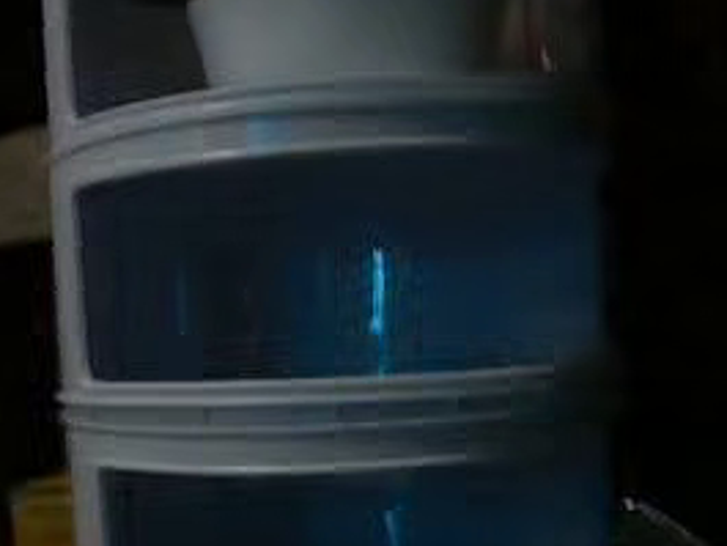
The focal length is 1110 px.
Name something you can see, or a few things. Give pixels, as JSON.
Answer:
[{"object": "small white bowl", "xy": [347, 6]}]

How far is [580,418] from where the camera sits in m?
0.433

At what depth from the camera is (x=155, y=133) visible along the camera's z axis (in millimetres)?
418

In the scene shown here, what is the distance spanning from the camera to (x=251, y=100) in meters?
0.401

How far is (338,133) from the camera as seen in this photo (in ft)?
1.297

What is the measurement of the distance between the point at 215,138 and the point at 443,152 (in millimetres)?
83

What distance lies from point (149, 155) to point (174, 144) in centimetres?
1.2

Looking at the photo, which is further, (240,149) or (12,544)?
(12,544)

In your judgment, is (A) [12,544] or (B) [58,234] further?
(A) [12,544]

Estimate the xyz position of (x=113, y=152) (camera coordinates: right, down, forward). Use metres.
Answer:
(-0.097, -0.047, 0.428)

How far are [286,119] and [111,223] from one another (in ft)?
0.323

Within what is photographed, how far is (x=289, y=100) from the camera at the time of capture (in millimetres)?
399

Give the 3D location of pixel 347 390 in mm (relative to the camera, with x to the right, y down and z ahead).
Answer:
(-7, 42, 402)

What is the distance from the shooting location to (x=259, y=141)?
398mm

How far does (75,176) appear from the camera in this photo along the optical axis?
44.2 cm

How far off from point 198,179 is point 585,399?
17.1 centimetres

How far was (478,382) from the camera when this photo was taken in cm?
40.7
